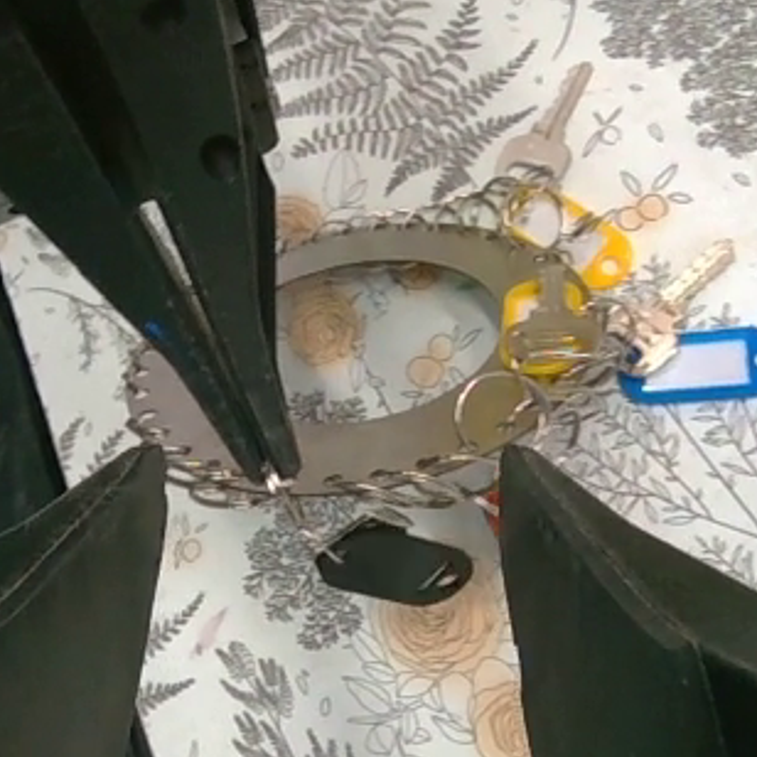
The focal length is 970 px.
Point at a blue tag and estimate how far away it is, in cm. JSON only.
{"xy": [706, 360], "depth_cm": 29.1}
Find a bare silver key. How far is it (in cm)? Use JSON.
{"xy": [549, 131], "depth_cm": 33.7}
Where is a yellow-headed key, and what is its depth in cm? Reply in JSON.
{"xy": [546, 291], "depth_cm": 27.4}
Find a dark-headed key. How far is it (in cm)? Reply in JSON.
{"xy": [392, 556], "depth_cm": 27.4}
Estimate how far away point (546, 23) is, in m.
0.352
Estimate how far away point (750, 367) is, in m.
0.286
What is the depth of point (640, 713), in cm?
7.9
